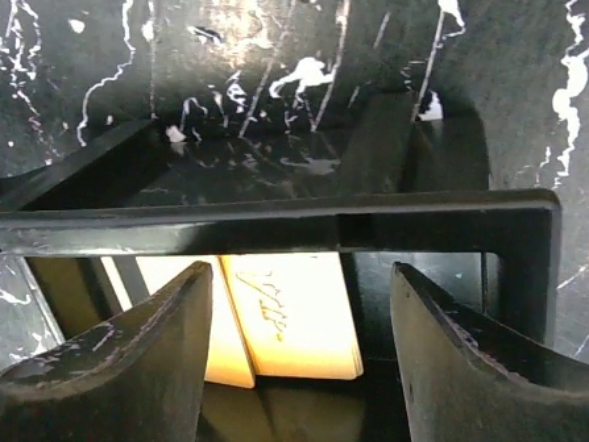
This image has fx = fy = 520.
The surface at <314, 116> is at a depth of 17 cm.
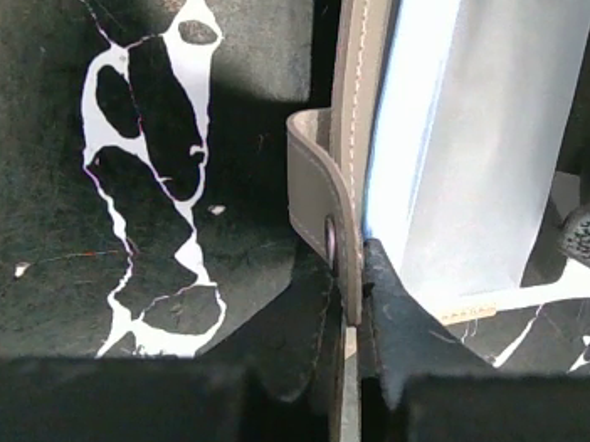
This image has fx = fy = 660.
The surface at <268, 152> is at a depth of 14 cm.
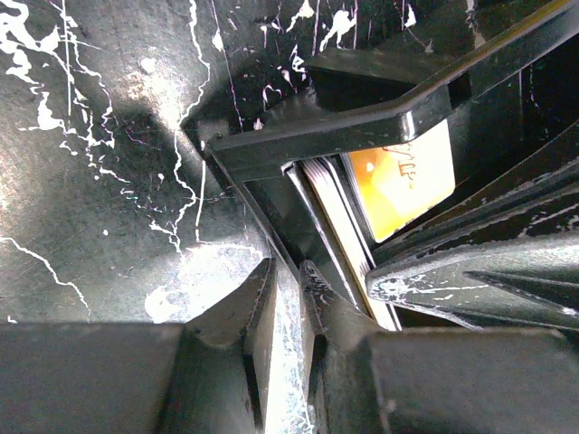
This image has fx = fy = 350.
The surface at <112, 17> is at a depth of 11 cm.
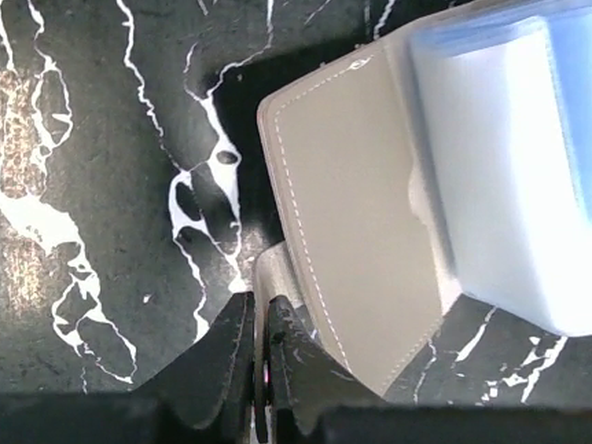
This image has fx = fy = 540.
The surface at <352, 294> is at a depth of 16 cm.
